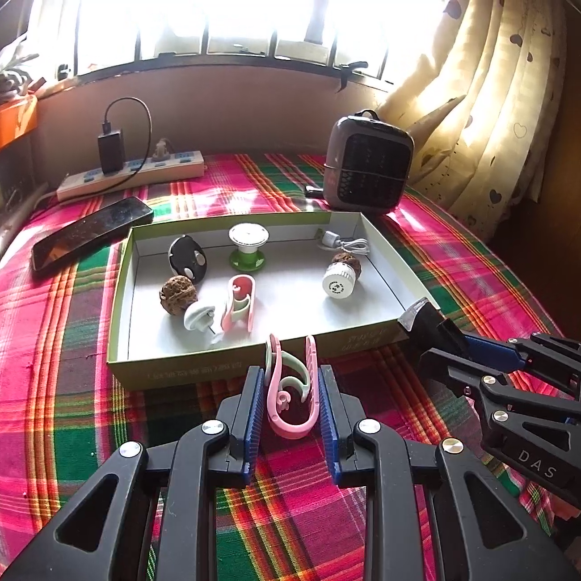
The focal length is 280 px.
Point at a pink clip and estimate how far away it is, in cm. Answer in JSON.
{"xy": [309, 382], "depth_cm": 12.6}
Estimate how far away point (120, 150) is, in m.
0.33
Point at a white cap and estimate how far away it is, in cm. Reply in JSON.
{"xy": [339, 279], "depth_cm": 22.6}
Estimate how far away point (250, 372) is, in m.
0.11
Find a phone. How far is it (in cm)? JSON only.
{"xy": [108, 225], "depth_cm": 26.0}
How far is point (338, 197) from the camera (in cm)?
34.3
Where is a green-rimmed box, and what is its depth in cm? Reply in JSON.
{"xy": [150, 350], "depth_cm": 17.8}
